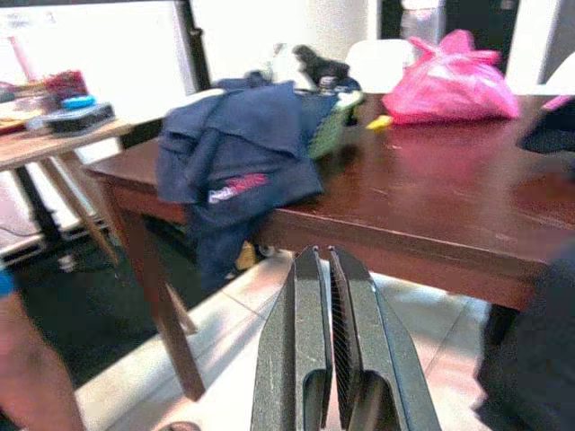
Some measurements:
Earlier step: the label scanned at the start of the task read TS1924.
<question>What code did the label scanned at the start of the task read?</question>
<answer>TS1924</answer>
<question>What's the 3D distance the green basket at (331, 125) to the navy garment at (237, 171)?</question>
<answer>17.2 cm</answer>
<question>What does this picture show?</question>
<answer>A gripper points toward a dark brown wooden table that holds dark blue clothing and a pink plastic bag, with another cluttered table to the left.</answer>
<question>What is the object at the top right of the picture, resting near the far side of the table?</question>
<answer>A pink plastic bag</answer>
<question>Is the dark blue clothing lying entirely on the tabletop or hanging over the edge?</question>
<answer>It is hanging partly over the edge of the table.</answer>
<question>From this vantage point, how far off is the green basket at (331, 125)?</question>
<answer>51.2 cm</answer>
